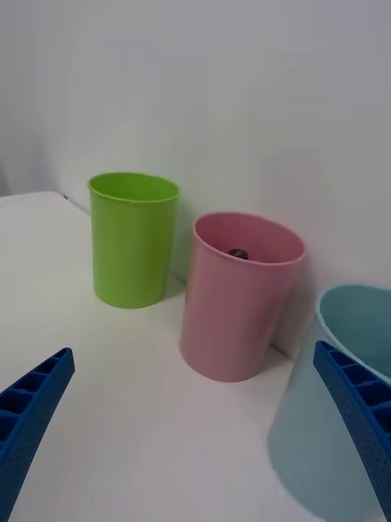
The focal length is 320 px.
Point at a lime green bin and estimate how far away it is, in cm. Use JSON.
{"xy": [132, 227], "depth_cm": 52.6}
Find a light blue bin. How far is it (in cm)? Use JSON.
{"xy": [309, 446], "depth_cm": 32.8}
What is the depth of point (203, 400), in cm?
46.4
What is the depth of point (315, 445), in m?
0.322
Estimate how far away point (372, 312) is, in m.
0.384
